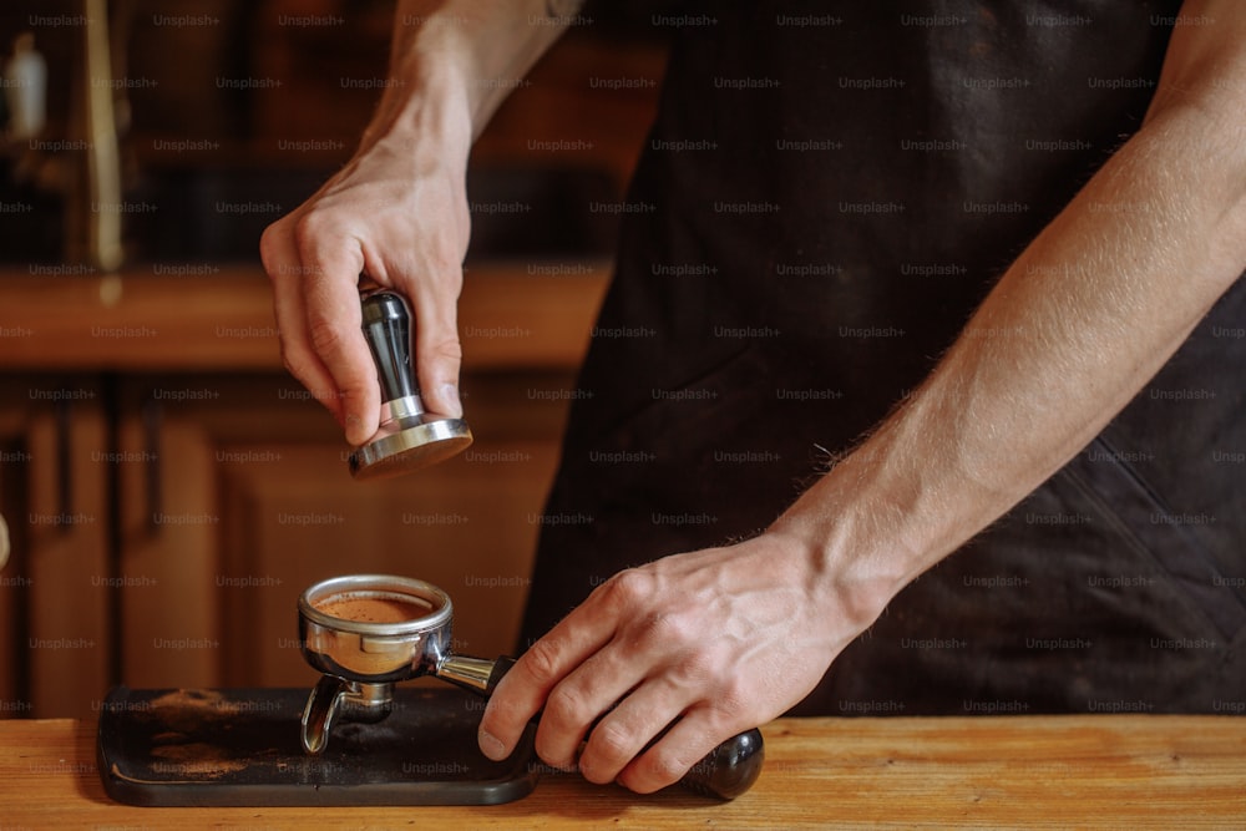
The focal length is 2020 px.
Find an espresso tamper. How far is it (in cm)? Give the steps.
Pixel: (401, 399)
Edge pixels: (381, 289), (411, 469)
Apparent size = √((411 - 381)² + (469 - 289)²) = 182 px
Real size ≈ 8.5 cm
Distance = focal length · real size / apparent size = 2020 · 8.5 / 182 = 94.3 cm
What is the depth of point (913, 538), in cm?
90.6
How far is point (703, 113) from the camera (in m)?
1.126
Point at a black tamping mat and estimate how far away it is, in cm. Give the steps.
Pixel: (275, 754)
Edge pixels: (96, 746), (537, 765)
Apparent size = √((537 - 96)² + (765 - 746)²) = 441 px
Real size ≈ 19.8 cm
Distance = focal length · real size / apparent size = 2020 · 19.8 / 441 = 90.7 cm
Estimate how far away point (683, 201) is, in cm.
112.9
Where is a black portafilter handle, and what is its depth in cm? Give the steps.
Pixel: (709, 770)
Edge pixels: (490, 675), (756, 778)
Apparent size = √((756 - 490)² + (778 - 675)²) = 285 px
Real size ≈ 12.5 cm
Distance = focal length · real size / apparent size = 2020 · 12.5 / 285 = 88.6 cm
